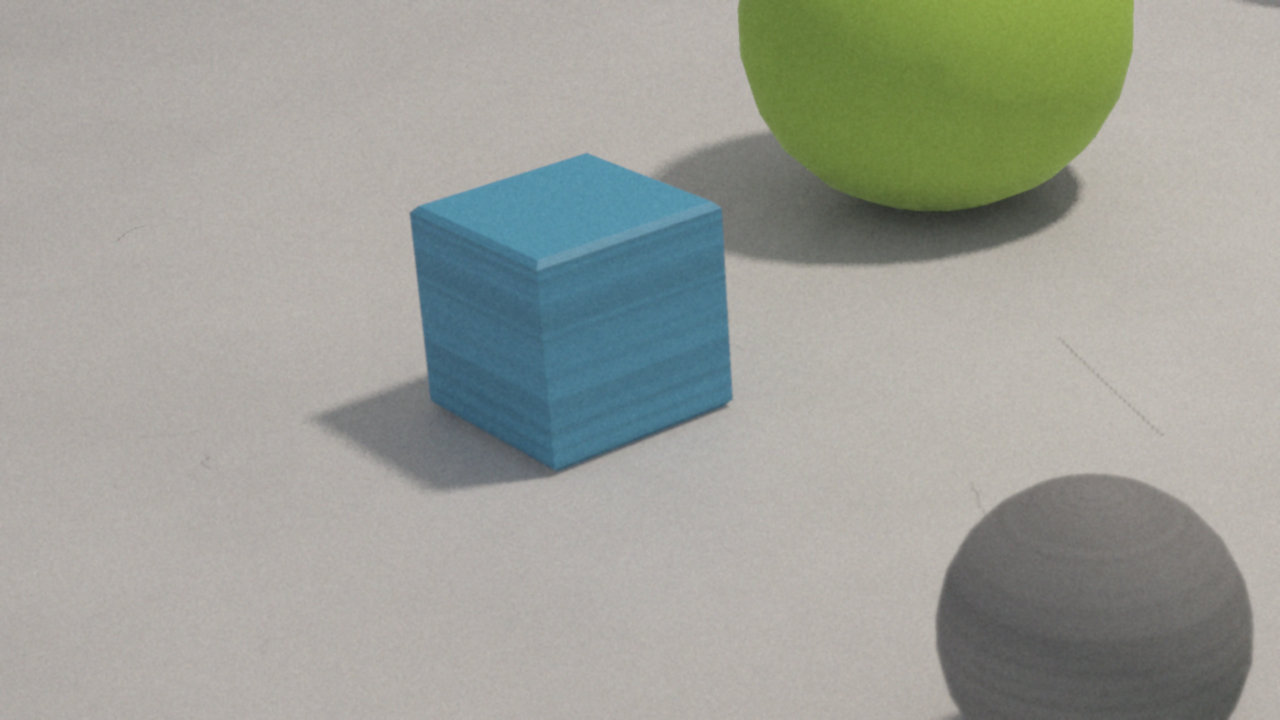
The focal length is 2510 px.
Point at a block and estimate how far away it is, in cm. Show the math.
Location: (573, 307)
Edge pixels: (423, 329), (726, 294)
Span in the image = sqrt((726 - 423)^2 + (329 - 294)^2) = 305 px
Physical span: about 5.6 cm
Distance from the camera = focal length * physical span / span in the image = 2510 * 5.6 / 305 = 46.1 cm
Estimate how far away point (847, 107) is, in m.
0.505
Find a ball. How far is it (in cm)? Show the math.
Location: (1094, 608)
Edge pixels: (939, 597), (1248, 597)
Span in the image = 1248 - 939 = 309 px
Physical span: about 4.0 cm
Distance from the camera = focal length * physical span / span in the image = 2510 * 4.0 / 309 = 32.5 cm
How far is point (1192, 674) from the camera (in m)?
0.320
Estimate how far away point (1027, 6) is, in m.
0.496
